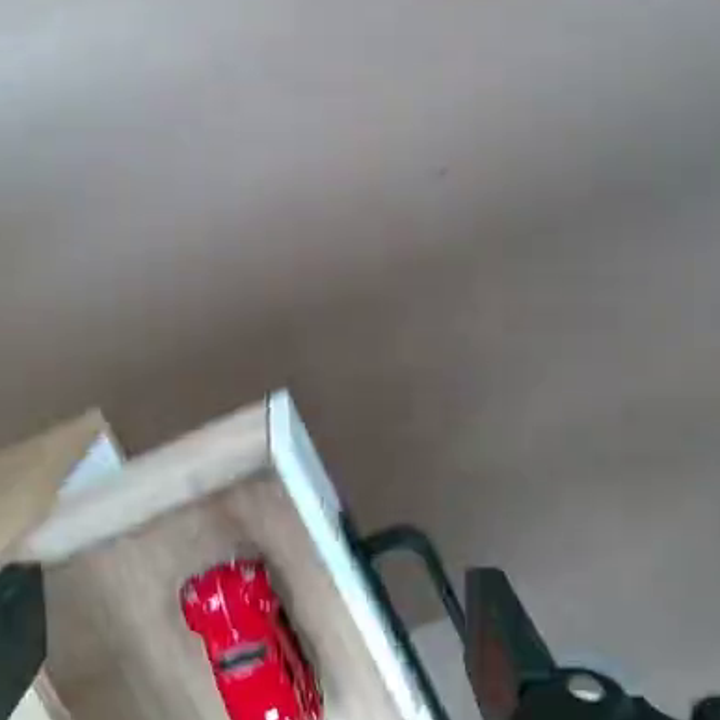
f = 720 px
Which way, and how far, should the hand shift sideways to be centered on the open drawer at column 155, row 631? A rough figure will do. left: 7 cm
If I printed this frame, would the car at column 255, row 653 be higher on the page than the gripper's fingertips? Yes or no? no
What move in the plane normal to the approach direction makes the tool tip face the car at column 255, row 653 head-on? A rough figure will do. left: 2 cm; down: 13 cm
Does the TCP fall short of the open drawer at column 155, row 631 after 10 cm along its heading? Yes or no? yes
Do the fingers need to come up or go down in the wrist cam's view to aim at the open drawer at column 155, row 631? down
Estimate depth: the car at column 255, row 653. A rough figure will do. 36 cm
